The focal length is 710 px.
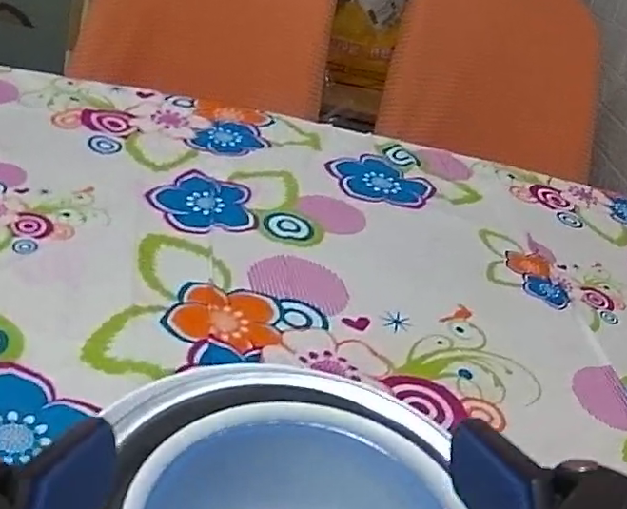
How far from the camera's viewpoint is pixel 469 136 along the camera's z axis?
111.5cm

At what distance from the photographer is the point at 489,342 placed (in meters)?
0.447

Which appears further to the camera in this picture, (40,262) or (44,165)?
(44,165)

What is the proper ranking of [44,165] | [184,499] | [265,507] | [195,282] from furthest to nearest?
[44,165] > [195,282] > [265,507] > [184,499]

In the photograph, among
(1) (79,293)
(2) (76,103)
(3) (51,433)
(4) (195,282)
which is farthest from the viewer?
(2) (76,103)

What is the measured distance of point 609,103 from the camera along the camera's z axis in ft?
4.382

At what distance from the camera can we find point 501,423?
383 millimetres

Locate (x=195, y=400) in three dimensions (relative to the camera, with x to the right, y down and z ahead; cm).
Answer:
(-4.4, 5.4, 25.6)

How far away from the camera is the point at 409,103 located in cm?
108.6

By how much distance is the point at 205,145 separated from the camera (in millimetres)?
574

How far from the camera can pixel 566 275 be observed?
54.8 cm

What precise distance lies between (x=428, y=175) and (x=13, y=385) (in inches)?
16.89

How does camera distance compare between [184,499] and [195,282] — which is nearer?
[184,499]

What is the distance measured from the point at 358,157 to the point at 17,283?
1.120 feet

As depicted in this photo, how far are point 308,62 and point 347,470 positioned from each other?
838 mm

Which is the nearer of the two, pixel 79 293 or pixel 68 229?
pixel 79 293

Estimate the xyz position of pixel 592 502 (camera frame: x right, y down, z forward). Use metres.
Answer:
(0.038, 0.034, 0.088)

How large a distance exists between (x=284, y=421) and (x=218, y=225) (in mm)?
246

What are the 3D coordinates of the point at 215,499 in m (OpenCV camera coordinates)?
(-0.035, 0.088, 0.243)

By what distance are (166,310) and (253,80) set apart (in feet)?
2.267

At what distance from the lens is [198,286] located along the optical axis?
0.418 metres

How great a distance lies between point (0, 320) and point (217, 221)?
178mm

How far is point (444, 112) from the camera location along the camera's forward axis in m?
1.099
